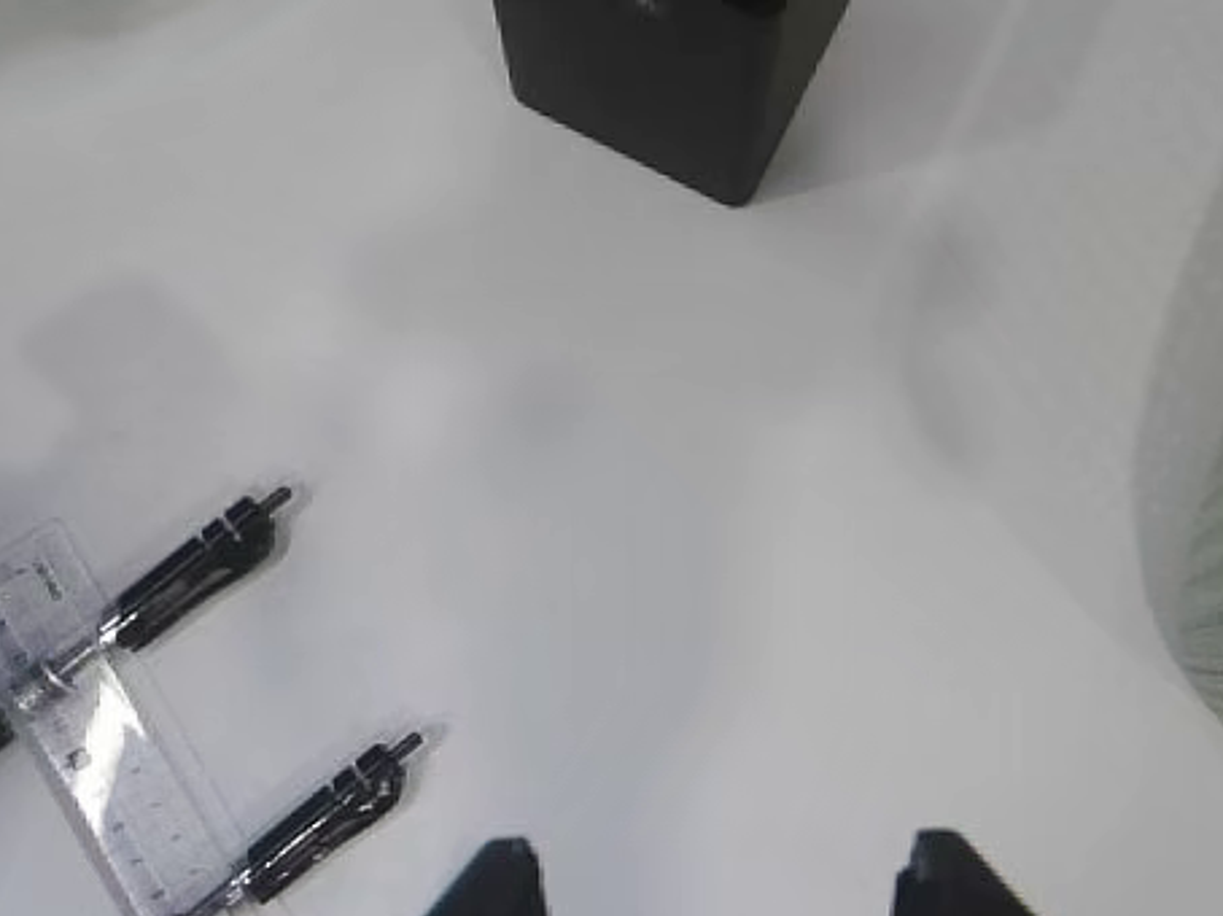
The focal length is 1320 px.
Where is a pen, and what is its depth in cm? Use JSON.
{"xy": [359, 796], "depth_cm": 34.2}
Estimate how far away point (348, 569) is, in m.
0.356
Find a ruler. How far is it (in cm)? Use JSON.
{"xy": [30, 604], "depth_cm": 35.2}
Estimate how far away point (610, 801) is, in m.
0.352
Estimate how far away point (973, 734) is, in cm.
35.7
